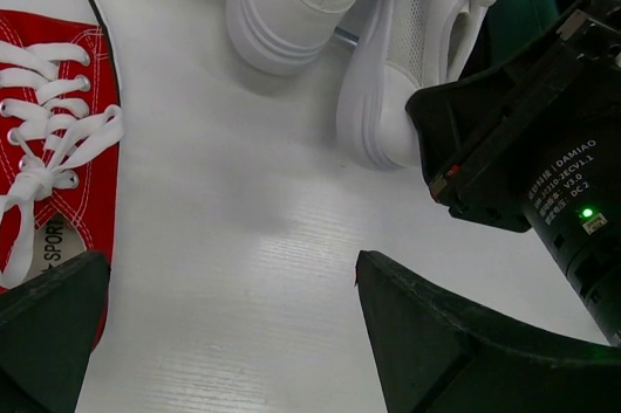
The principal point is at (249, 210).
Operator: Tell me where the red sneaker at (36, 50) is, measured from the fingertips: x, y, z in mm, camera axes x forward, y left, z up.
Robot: 95, 108, 102
